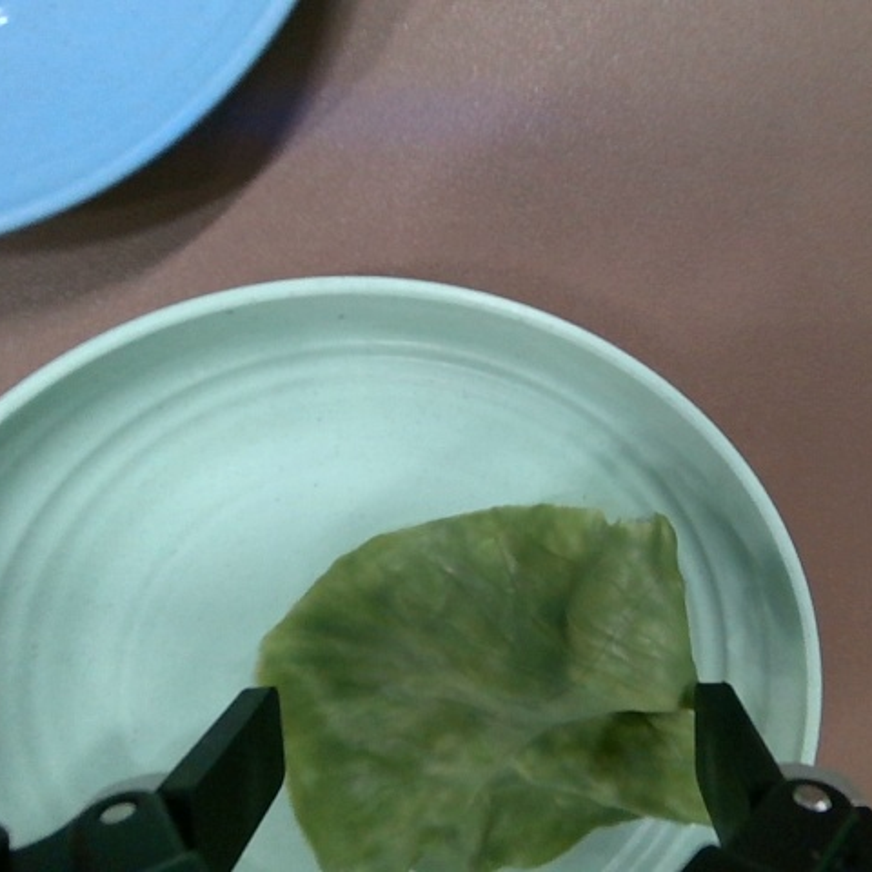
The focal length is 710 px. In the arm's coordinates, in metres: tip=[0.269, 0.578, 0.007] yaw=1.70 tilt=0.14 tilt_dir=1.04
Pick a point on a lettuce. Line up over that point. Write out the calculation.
Lettuce: at (482, 673)
Spot straight below the gripper: (490, 694)
Gap right in the image ≈ -0.001 m
Gap up in the image ≈ 0.012 m
Image right, in the arm's axes = (cos(yaw), sin(yaw)) = (cos(1.70), sin(1.70)) = (-0.129, 0.992)
Image up, in the arm's axes = (-sin(yaw), cos(yaw)) = (-0.992, -0.129)
Move = gap right × image right + gap up × image up = -0.001 × (-0.129, 0.992) + 0.012 × (-0.992, -0.129) = (-0.012, -0.003) m
Target = tip + move = (0.269, 0.578) + (-0.012, -0.003) = (0.257, 0.575) m
Length of the move = √((-0.012)² + (-0.003)²) = 0.012 m
Lined up before the move (within 0.02 m)? 0.012 < 0.02, so yes
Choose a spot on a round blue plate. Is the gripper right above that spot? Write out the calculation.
Round blue plate: at (69, 91)
Spot straight below the gripper: (490, 694)
Gap right in the image ≈ -0.074 m
Gap up in the image ≈ 0.129 m
Image right, in the arm's axes = (cos(yaw), sin(yaw)) = (cos(1.70), sin(1.70)) = (-0.129, 0.992)
Image up, in the arm's axes = (-sin(yaw), cos(yaw)) = (-0.992, -0.129)
Move = gap right × image right + gap up × image up = -0.074 × (-0.129, 0.992) + 0.129 × (-0.992, -0.129) = (-0.118, -0.090) m
Target = tip + move = (0.269, 0.578) + (-0.118, -0.090) = (0.151, 0.488) m
Length of the move = √((-0.118)² + (-0.090)²) = 0.148 m
Lined up (within 0.02 m)? 0.148 ≥ 0.02, so no
